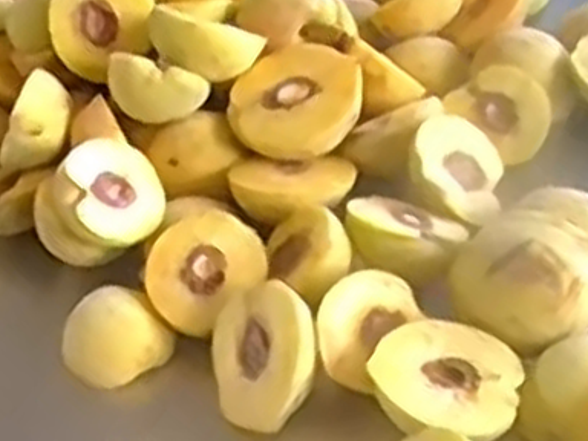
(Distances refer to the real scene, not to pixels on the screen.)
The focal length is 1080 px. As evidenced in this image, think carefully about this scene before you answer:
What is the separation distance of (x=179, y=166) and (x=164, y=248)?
0.08m

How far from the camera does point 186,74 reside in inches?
25.37

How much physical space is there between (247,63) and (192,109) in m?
0.05

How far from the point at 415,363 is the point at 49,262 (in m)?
0.27

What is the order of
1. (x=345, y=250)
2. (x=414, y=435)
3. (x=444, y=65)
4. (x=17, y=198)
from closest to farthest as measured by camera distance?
(x=414, y=435)
(x=345, y=250)
(x=17, y=198)
(x=444, y=65)

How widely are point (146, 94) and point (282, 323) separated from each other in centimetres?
17.7

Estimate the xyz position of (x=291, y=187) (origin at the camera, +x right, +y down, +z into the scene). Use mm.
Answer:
(-1, -19, 628)

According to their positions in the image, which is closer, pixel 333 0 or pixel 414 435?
pixel 414 435

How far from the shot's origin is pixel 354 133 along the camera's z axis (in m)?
0.65

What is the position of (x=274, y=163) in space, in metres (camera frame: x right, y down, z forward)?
(-0.011, -0.034, 0.649)

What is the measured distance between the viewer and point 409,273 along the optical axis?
0.58 m

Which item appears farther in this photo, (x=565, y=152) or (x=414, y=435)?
(x=565, y=152)

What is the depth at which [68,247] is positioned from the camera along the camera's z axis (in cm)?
63.6

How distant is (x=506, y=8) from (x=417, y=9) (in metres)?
0.06

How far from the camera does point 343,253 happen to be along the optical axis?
22.65 inches

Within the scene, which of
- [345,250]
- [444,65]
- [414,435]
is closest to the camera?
[414,435]

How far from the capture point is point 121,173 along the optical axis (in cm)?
62.2

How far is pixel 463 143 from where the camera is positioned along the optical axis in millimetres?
640

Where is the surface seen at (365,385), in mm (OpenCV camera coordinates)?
(35, 80, 529)

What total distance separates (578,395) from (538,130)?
0.21 metres

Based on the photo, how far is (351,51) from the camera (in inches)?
26.15

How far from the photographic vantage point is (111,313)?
0.58m

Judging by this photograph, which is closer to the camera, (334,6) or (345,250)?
(345,250)
